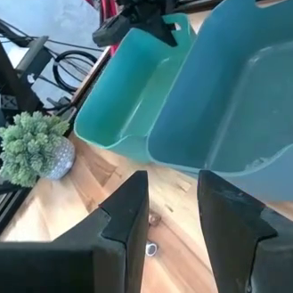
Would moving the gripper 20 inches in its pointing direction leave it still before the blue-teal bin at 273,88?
no
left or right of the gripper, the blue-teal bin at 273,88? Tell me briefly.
To reach the blue-teal bin at 273,88, the hand has to go right.
